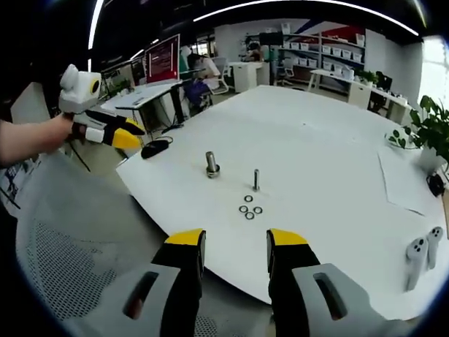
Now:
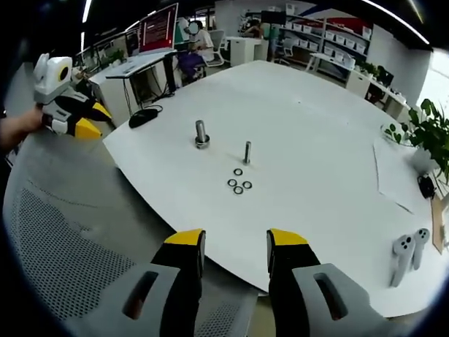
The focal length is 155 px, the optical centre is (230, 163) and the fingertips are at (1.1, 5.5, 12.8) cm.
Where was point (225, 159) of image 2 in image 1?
[235, 187]
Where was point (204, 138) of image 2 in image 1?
[214, 168]
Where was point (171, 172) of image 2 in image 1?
[185, 201]
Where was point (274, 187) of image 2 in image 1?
[283, 210]
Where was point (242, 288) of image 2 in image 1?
[255, 308]
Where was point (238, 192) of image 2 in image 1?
[249, 217]
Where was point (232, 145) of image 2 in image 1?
[242, 173]
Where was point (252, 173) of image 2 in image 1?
[262, 199]
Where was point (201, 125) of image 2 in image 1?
[211, 156]
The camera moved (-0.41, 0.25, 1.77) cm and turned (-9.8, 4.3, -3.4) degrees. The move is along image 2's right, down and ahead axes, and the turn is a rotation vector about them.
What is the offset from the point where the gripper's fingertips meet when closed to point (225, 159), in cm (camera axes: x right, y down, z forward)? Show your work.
In image 1: (235, 187)
Lens distortion: small
With the camera's turn undone = (235, 187) rotated by (9.8, -4.3, 3.4) degrees = (223, 160)
Parallax in x = 223 - 225 = -2 px, too small to triangulate
Depth ≈ 33.9 cm
Right of the camera = (x - centre x) · depth / focal length = (225 - 230) · 33.9 / 155 = -1.1 cm
Down from the camera = (y - centre y) · depth / focal length = (159 - 163) · 33.9 / 155 = -0.9 cm
From the fingertips = (right, down, depth) - fingertips = (-1.1, -0.9, 33.9) - (1.1, 5.5, 12.8) = (-2.2, -6.4, 21.1) cm
Between the fingers? no
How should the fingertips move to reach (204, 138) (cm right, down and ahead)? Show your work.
In image 1: (214, 168)
Lens distortion: small
With the camera's turn undone = (214, 168) rotated by (9.8, -4.3, 3.4) degrees = (202, 140)
Parallax in x = 202 - 204 = -2 px, too small to triangulate
Depth ≈ 34.8 cm
Right of the camera ≈ -6.0 cm
Down from the camera ≈ -5.7 cm
From the fingertips = (right, down, depth) - fingertips = (-6.0, -5.7, 34.8) - (1.1, 5.5, 12.8) = (-7.1, -11.2, 22.0) cm
Between the fingers? no
